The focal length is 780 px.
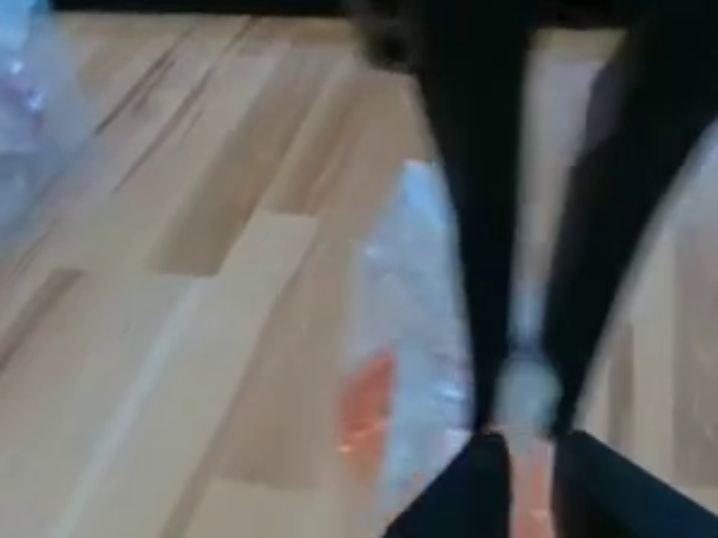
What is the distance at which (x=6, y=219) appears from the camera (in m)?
0.443

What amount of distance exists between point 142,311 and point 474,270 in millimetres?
284

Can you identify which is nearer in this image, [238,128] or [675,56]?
[675,56]

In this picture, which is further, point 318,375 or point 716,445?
point 318,375

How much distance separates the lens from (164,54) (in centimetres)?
57.7

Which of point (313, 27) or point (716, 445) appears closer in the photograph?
point (716, 445)

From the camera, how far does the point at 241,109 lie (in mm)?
508

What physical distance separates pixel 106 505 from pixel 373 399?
0.111 metres

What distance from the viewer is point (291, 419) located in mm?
321

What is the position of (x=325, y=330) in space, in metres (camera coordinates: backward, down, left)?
(-0.356, 0.028, 0.014)

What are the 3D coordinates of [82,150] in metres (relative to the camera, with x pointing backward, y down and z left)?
(-0.497, -0.071, 0.166)

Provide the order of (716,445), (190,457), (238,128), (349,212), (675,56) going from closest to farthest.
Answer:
(675,56) → (716,445) → (190,457) → (349,212) → (238,128)

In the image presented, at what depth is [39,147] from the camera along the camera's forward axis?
0.464 m

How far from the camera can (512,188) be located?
12.4cm

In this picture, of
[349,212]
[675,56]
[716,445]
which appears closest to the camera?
[675,56]

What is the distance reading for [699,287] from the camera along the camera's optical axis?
341mm

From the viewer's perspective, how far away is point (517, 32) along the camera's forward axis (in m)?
0.116

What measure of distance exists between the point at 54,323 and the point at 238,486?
14.3 centimetres

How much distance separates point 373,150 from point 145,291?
0.499 feet

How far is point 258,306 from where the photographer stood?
0.374m

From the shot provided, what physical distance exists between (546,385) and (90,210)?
1.216 ft

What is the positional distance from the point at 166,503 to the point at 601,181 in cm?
23.4

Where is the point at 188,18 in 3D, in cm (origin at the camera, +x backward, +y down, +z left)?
(-61.9, -18.8, 12.6)
